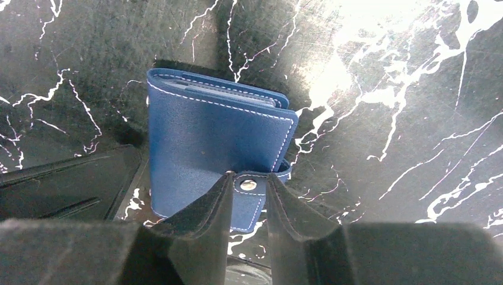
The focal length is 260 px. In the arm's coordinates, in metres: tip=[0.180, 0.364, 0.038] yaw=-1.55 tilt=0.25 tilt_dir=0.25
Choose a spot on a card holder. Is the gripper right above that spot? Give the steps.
Card holder: pixel (220, 132)
Spot straight below the gripper: (238, 175)
Offset right in the image ≈ -0.008 m
Offset up in the image ≈ 0.028 m
Image right, in the arm's axes = (cos(yaw), sin(yaw)) = (cos(-1.55), sin(-1.55)) = (0.021, -1.000)
Image up, in the arm's axes = (-sin(yaw), cos(yaw)) = (1.000, 0.021)
Move = offset right * image right + offset up * image up = -0.008 * (0.021, -1.000) + 0.028 * (1.000, 0.021) = (0.028, 0.009) m
New position = tip + move = (0.180, 0.364) + (0.028, 0.009) = (0.208, 0.373) m
Distance to move = sqrt(0.028^2 + 0.009^2) = 0.029 m
Lined up (within 0.02 m)? 0.029 >= 0.02, so no
